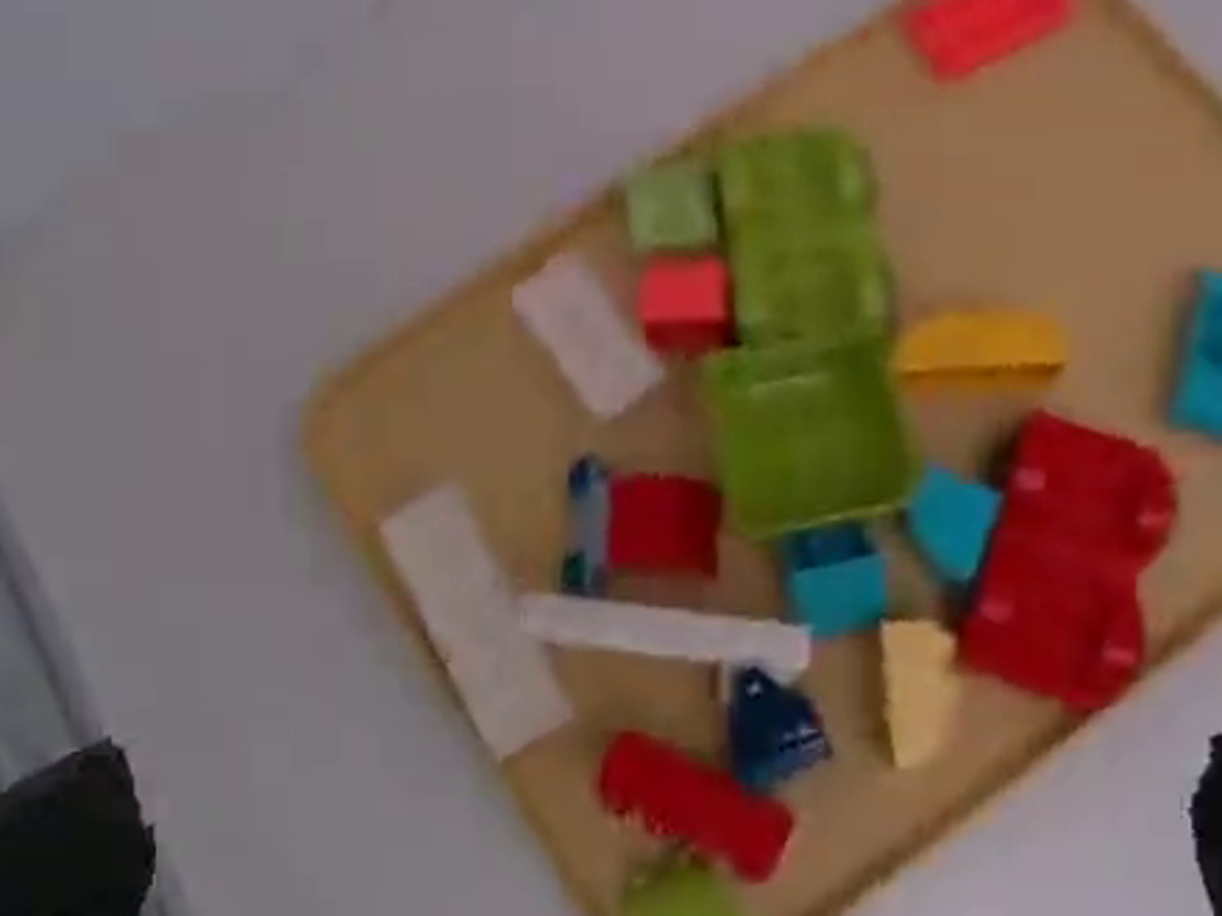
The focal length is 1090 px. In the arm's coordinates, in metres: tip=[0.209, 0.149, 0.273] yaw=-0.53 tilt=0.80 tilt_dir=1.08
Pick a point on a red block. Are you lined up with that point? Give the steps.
Red block: at (700, 803)
Spot straight below the gripper: (714, 798)
Offset right in the picture: about -0.004 m
Offset up in the picture: about -0.001 m
Picture right, in the arm's axes = (cos(yaw), sin(yaw)) = (cos(-0.53), sin(-0.53)) = (0.863, -0.506)
Picture up, in the arm's axes = (-sin(yaw), cos(yaw)) = (0.506, 0.863)
Move = offset right * picture right + offset up * picture up = -0.004 * (0.863, -0.506) + (-0.001) * (0.506, 0.863) = (-0.004, 0.001) m
Target = tip + move = (0.209, 0.149) + (-0.004, 0.001) = (0.205, 0.150) m
Length of the move = sqrt((-0.004)^2 + 0.001^2) = 0.004 m
Lined up (within 0.02 m)? 0.004 < 0.02, so yes
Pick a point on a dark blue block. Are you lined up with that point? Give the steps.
Dark blue block: at (778, 733)
Spot straight below the gripper: (714, 798)
Offset right in the picture: about 0.022 m
Offset up in the picture: about 0.020 m
Picture right, in the arm's axes = (cos(yaw), sin(yaw)) = (cos(-0.53), sin(-0.53)) = (0.863, -0.506)
Picture up, in the arm's axes = (-sin(yaw), cos(yaw)) = (0.506, 0.863)
Move = offset right * picture right + offset up * picture up = 0.022 * (0.863, -0.506) + 0.020 * (0.506, 0.863) = (0.029, 0.006) m
Target = tip + move = (0.209, 0.149) + (0.029, 0.006) = (0.238, 0.155) m
Length of the move = sqrt(0.029^2 + 0.006^2) = 0.030 m
Lined up (within 0.02 m)? 0.030 >= 0.02, so no
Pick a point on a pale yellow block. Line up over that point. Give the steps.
Pale yellow block: at (922, 691)
Spot straight below the gripper: (714, 798)
Offset right in the picture: about 0.071 m
Offset up in the picture: about 0.033 m
Picture right, in the arm's axes = (cos(yaw), sin(yaw)) = (cos(-0.53), sin(-0.53)) = (0.863, -0.506)
Picture up, in the arm's axes = (-sin(yaw), cos(yaw)) = (0.506, 0.863)
Move = offset right * picture right + offset up * picture up = 0.071 * (0.863, -0.506) + 0.033 * (0.506, 0.863) = (0.078, -0.007) m
Target = tip + move = (0.209, 0.149) + (0.078, -0.007) = (0.287, 0.142) m
Length of the move = sqrt(0.078^2 + (-0.007)^2) = 0.078 m
Lined up before the move (within 0.02 m)? 0.078 >= 0.02, so no
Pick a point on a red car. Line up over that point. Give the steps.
Red car: at (1064, 566)
Spot straight below the gripper: (714, 798)
Offset right in the picture: about 0.123 m
Offset up in the picture: about 0.075 m
Picture right, in the arm's axes = (cos(yaw), sin(yaw)) = (cos(-0.53), sin(-0.53)) = (0.863, -0.506)
Picture up, in the arm's axes = (-sin(yaw), cos(yaw)) = (0.506, 0.863)
Move = offset right * picture right + offset up * picture up = 0.123 * (0.863, -0.506) + 0.075 * (0.506, 0.863) = (0.144, 0.002) m
Target = tip + move = (0.209, 0.149) + (0.144, 0.002) = (0.353, 0.151) m
Length of the move = sqrt(0.144^2 + 0.002^2) = 0.144 m
Lined up before the move (within 0.02 m)? 0.144 >= 0.02, so no
